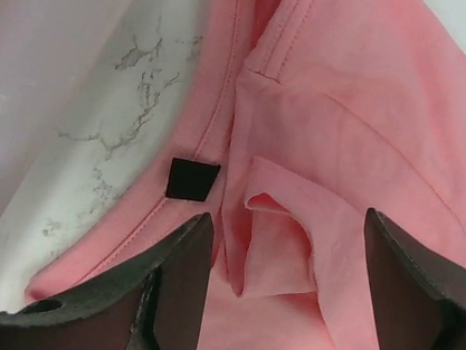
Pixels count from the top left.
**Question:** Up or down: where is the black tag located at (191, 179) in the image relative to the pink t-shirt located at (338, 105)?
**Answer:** down

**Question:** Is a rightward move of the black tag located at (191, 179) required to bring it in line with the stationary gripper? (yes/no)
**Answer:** yes

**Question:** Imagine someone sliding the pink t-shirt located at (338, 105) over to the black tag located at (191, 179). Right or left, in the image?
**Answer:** left

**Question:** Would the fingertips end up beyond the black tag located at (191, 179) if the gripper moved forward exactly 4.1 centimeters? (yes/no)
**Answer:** yes

